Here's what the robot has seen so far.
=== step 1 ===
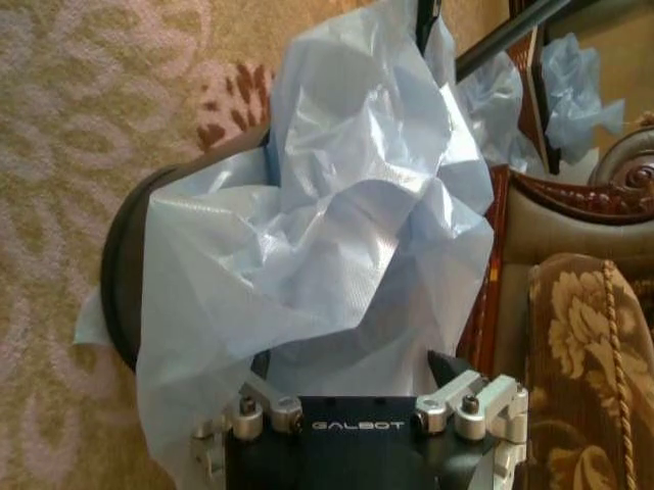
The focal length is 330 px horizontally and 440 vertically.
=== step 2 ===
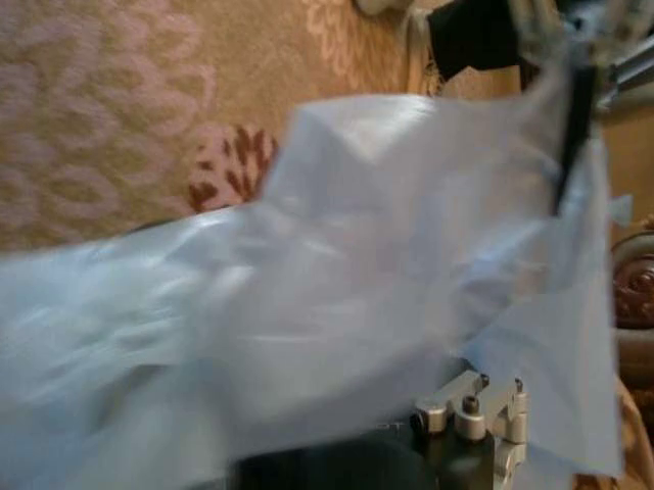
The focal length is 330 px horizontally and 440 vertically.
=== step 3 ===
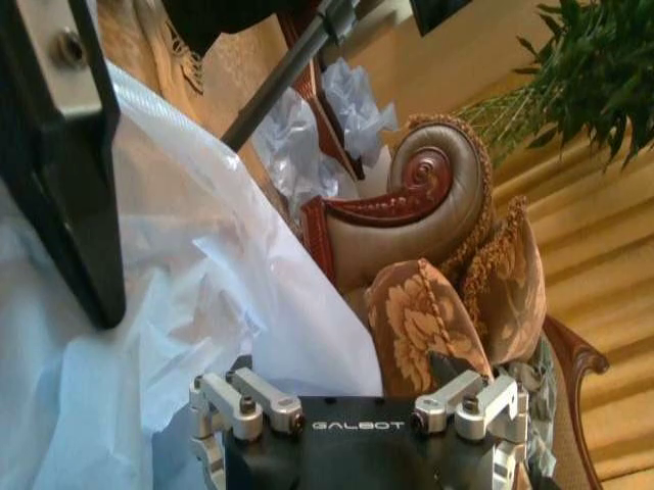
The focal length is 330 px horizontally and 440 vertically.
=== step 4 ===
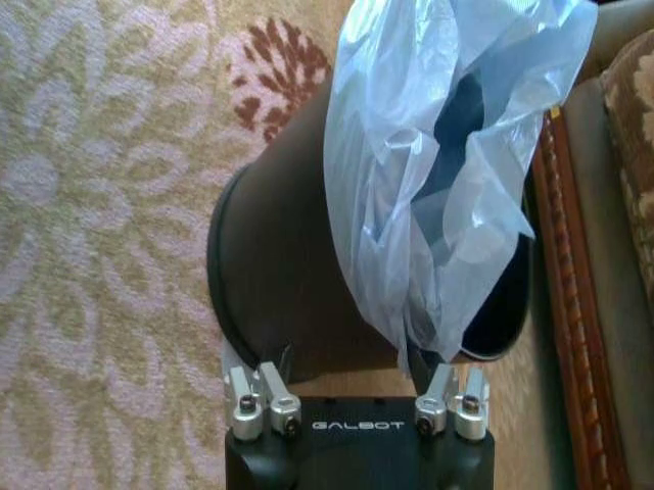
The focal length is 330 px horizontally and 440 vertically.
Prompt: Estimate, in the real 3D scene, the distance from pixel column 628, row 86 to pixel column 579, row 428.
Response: 20.4 in

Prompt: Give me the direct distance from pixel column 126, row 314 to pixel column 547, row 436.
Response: 34.2 in

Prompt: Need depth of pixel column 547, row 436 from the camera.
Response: 30.0 in

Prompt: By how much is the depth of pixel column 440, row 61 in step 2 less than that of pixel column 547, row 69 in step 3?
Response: 36.9 in

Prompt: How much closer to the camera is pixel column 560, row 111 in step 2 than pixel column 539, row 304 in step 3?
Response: 30.4 in

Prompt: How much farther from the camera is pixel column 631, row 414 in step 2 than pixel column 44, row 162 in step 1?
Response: 12.6 in

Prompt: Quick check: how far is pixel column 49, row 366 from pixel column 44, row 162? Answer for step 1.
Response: 6.1 in

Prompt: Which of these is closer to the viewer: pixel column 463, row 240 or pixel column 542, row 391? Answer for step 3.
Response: pixel column 463, row 240

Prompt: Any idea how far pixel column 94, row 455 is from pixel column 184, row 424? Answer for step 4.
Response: 3.0 in

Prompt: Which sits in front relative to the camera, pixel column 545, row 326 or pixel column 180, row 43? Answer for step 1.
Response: pixel column 180, row 43

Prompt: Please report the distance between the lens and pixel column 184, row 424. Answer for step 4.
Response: 13.4 in

